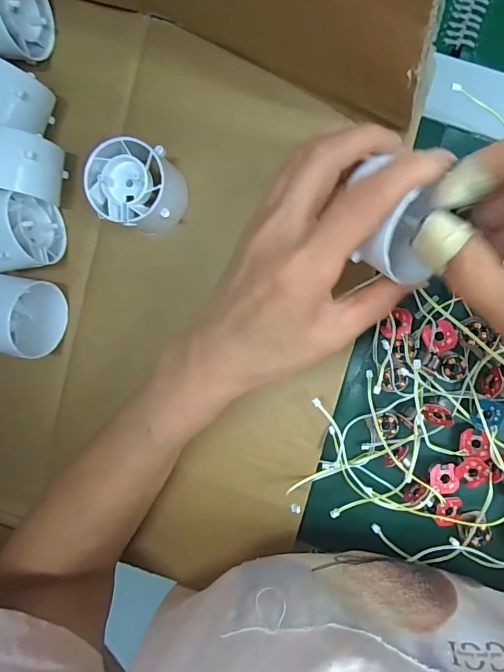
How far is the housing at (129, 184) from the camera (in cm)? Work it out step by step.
Edges: (83, 187), (188, 187)
Physical size ≈ 6.4 cm
Size in pixels = 188 − 83 = 105 px
Focal length ≈ 420 px
Distance from the camera = focal length × physical size / size in pixels = 420 × 6.4 / 105 = 25.6 cm
